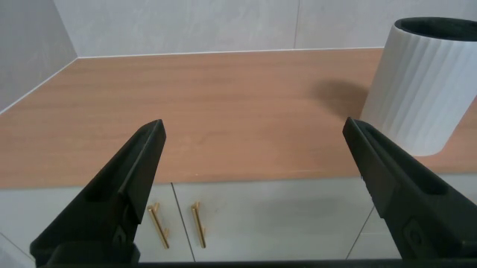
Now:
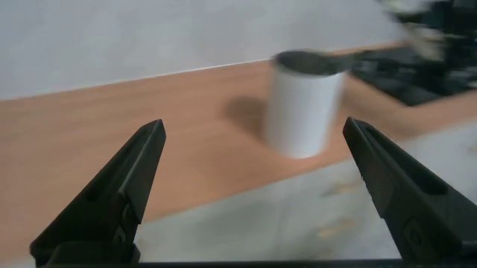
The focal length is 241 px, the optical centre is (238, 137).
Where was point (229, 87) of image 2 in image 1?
[322, 70]
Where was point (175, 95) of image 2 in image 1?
[263, 70]
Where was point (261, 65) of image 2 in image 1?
[364, 54]
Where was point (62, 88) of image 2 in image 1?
[161, 52]
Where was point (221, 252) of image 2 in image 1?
[279, 246]
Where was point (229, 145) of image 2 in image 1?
[314, 124]
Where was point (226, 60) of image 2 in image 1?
[322, 45]
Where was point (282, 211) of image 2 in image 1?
[363, 218]
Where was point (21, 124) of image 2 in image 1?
[123, 75]
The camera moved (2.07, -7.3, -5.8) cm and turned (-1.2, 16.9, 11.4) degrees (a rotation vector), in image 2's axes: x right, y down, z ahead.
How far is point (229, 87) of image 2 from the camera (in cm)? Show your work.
Same point in image 1: (322, 70)
Lens distortion: small
With the camera's turn undone = (322, 70) rotated by (1.2, -16.9, -11.4) degrees = (234, 60)
Parallax in y = 60 - 87 = -27 px
Pixels from centre = 60 - 137 = -77 px
Depth = (focal length · move down - pixels from centre · move ahead) / parallax = (241 · (-7.3) - (-77) · (-5.8)) / (-27) = (-1759.3 - 446.6) / (-27) = -2205.9 / (-27) = 81.7 cm
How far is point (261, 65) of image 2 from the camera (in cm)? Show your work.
Same point in image 1: (364, 54)
Lens distortion: small
With the camera's turn undone = (364, 54) rotated by (1.2, -16.9, -11.4) degrees = (267, 41)
Parallax in y = 41 - 65 = -24 px
Pixels from centre = 41 - 137 = -96 px
Depth = (focal length · move down - pixels from centre · move ahead) / parallax = (241 · (-7.3) - (-96) · (-5.8)) / (-24) = (-1759.3 - 556.8) / (-24) = -2316.1 / (-24) = 96.5 cm
